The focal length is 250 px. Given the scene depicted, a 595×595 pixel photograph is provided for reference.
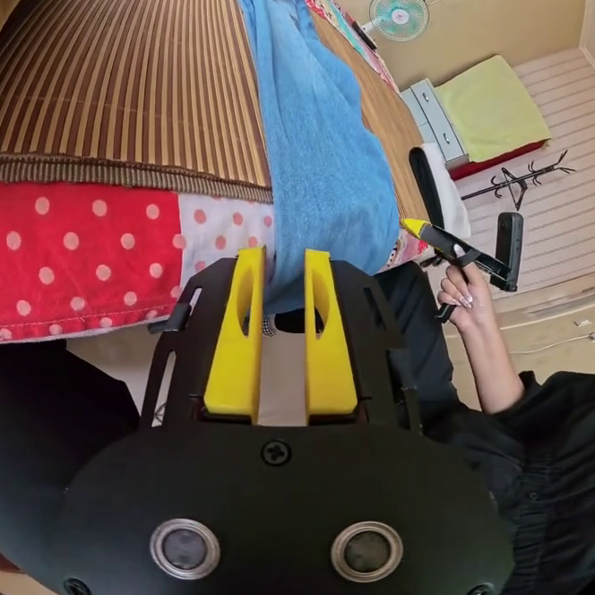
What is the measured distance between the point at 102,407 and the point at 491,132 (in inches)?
114.05

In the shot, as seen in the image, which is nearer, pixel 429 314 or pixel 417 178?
pixel 429 314

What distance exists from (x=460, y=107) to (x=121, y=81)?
2.78m

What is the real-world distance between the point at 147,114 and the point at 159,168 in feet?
0.16

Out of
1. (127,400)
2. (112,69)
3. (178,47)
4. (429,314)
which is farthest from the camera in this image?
(429,314)

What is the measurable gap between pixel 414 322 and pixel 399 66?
2389 mm

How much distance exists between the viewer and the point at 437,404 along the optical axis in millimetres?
464

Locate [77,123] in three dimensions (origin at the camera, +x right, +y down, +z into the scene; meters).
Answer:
(-0.133, -0.098, 0.090)

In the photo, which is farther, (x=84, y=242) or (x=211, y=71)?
(x=211, y=71)

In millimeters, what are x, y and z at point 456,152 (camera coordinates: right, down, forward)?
(1480, -1250, 1787)

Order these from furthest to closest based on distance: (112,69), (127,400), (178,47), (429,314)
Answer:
(429,314)
(127,400)
(178,47)
(112,69)

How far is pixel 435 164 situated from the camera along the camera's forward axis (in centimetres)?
79.7

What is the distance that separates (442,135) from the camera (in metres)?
1.79

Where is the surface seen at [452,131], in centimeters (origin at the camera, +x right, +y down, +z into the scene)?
(145.1, -145.0, 172.9)

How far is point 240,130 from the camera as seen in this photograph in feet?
0.64

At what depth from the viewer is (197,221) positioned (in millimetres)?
161

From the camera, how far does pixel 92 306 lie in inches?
4.82

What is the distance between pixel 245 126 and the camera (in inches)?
7.89

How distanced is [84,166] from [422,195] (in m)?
0.99

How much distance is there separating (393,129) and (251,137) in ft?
2.61

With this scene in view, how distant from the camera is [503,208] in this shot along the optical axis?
6.343ft

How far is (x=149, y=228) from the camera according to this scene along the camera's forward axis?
136 mm

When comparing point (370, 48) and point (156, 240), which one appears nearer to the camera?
point (156, 240)
